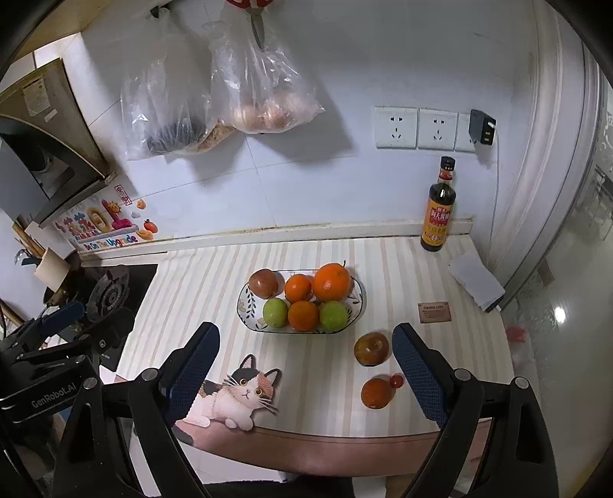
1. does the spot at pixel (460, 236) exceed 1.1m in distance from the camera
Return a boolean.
False
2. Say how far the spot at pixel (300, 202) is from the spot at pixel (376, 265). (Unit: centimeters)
Around 23.7cm, point to point.
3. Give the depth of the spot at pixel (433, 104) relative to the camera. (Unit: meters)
Looks like 0.330m.
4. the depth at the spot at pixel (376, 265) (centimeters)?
Depth: 54.9cm.
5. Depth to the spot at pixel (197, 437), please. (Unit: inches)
It's roughly 13.6in from the lens.
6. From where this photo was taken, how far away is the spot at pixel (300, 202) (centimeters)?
It's 56.3cm away.
